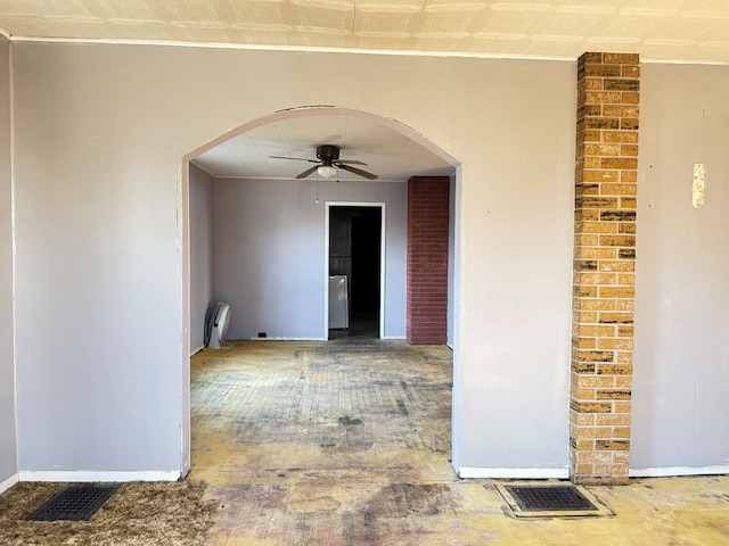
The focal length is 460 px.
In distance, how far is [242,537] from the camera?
224cm

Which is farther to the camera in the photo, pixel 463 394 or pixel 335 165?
pixel 335 165

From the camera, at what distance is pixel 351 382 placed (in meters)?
5.13

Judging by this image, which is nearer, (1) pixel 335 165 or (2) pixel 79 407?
(2) pixel 79 407

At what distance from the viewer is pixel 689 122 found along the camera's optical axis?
287 cm

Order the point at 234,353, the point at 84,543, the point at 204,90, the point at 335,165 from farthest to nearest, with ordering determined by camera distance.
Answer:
1. the point at 234,353
2. the point at 335,165
3. the point at 204,90
4. the point at 84,543

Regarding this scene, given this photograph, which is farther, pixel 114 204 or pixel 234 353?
pixel 234 353

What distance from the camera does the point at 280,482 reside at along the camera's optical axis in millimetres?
2793

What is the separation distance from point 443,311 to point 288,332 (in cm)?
260

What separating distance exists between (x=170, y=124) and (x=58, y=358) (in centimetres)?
154

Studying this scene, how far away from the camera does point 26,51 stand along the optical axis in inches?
104

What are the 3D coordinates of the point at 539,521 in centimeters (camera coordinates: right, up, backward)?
(91, -130, -240)

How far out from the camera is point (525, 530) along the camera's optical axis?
7.63ft

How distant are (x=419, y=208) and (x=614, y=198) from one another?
4695mm

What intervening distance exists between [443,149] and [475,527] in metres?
2.10

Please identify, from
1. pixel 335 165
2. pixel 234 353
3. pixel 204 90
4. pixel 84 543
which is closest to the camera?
pixel 84 543

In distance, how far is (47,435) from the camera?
2.73m

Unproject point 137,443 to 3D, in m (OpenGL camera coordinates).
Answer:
(-1.37, -1.02, -2.77)

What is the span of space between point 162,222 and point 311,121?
191 centimetres

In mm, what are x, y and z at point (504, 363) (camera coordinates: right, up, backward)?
(871, -565, -2873)

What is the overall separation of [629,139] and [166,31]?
2731mm

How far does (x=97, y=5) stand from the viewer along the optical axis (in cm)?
224

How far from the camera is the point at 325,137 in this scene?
4773mm
